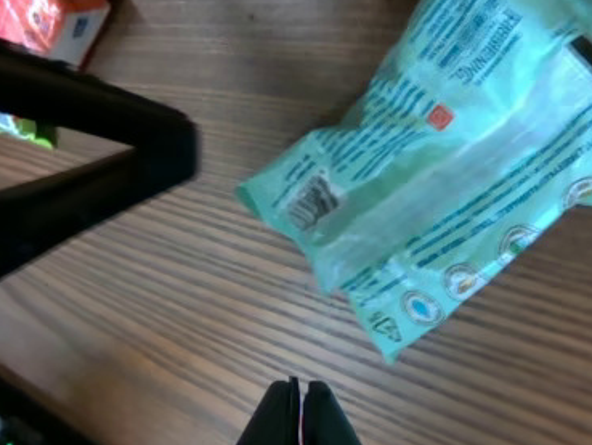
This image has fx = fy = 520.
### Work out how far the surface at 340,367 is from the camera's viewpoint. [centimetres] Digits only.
22.0

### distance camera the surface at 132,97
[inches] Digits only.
5.0

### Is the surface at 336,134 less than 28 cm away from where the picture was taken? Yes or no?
Yes.

